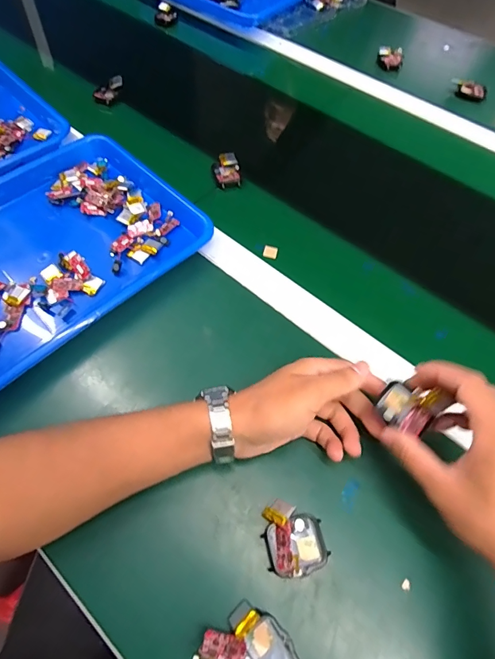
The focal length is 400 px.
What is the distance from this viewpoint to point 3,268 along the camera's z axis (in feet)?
1.460

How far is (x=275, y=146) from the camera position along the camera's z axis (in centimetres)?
112.5

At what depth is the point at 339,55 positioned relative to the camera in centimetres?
69.6

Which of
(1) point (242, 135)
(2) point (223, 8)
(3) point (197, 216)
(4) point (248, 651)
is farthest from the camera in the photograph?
(1) point (242, 135)

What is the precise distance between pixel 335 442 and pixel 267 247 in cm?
23.5

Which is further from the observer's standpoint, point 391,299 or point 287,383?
point 391,299

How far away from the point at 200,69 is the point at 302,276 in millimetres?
1219

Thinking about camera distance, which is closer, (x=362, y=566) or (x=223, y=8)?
(x=362, y=566)

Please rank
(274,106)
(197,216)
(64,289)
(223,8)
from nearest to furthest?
(64,289)
(197,216)
(223,8)
(274,106)

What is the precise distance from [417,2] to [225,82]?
5.492 feet

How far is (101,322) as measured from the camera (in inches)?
15.23

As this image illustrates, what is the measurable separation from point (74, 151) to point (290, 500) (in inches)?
19.11

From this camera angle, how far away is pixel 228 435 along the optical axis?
0.981 ft

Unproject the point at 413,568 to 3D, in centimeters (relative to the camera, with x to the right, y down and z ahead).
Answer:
(13.0, 18.6, 33.1)

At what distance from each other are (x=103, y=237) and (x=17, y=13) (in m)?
1.181

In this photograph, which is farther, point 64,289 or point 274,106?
point 274,106

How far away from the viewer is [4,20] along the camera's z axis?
1.088 meters

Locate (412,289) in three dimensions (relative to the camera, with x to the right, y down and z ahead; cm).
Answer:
(19.3, -4.8, 47.2)

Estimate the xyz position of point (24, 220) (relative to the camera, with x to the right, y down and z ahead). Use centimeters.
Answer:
(-27.1, -13.3, 46.4)

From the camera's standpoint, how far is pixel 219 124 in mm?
1369

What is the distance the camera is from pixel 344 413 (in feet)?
1.175

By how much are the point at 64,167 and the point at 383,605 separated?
1.867ft

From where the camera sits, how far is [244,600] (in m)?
0.310
